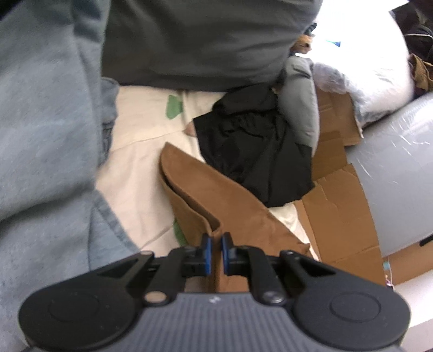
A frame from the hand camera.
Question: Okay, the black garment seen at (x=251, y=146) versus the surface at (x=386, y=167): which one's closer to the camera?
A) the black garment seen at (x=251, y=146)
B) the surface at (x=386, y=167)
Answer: A) the black garment seen at (x=251, y=146)

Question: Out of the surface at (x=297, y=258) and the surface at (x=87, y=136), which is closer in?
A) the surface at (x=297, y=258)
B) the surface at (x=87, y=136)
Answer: A) the surface at (x=297, y=258)

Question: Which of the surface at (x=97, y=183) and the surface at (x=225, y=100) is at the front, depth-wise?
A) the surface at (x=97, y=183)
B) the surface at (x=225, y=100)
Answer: A) the surface at (x=97, y=183)

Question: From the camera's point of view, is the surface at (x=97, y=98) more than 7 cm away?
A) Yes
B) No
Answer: A) Yes

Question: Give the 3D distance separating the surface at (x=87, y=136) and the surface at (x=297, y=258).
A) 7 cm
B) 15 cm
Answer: B) 15 cm

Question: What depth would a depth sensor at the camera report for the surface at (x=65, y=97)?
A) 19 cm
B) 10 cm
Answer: B) 10 cm

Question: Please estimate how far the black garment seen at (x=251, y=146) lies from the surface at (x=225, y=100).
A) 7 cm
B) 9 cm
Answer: B) 9 cm

